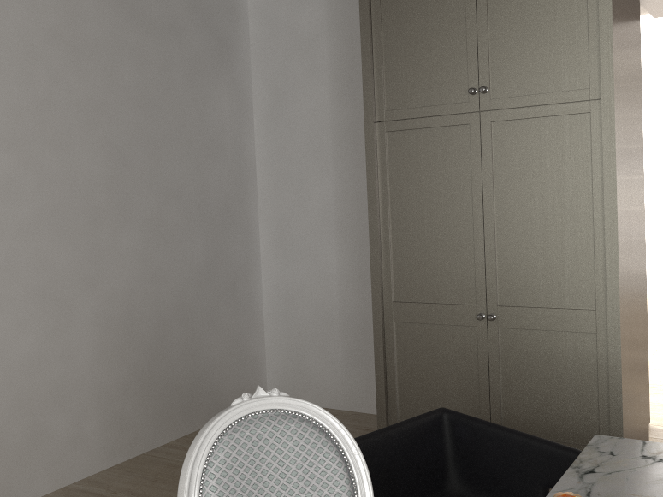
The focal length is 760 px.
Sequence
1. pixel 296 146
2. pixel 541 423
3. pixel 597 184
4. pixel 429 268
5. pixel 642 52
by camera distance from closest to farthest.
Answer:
pixel 597 184 → pixel 541 423 → pixel 429 268 → pixel 296 146 → pixel 642 52

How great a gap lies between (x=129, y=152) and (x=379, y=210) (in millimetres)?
1194

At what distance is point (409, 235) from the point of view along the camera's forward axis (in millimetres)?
3302

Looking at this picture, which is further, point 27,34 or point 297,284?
point 297,284

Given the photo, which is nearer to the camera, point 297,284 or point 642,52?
point 297,284

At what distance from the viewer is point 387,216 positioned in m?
3.34

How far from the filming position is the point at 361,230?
4008mm

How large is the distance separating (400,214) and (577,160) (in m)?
0.78

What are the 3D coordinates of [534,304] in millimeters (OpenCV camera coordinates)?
(809, 221, 3041)

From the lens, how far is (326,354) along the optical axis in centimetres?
419

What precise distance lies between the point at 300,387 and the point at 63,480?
1466mm

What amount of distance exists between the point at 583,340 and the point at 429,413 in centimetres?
118

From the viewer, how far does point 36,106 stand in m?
3.08

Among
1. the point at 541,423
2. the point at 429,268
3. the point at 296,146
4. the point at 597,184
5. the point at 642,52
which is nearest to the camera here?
the point at 597,184

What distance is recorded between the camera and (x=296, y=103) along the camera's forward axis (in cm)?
415

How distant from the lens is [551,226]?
9.77ft

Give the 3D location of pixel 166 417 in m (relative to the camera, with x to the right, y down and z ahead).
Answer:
(-0.81, 0.83, 3.72)

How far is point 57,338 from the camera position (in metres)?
3.17

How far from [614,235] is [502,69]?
0.79 m

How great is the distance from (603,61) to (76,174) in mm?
2184

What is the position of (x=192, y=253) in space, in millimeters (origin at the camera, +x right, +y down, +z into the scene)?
(-711, 26, 3882)

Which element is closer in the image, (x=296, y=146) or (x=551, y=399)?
(x=551, y=399)

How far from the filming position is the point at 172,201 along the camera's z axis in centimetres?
376
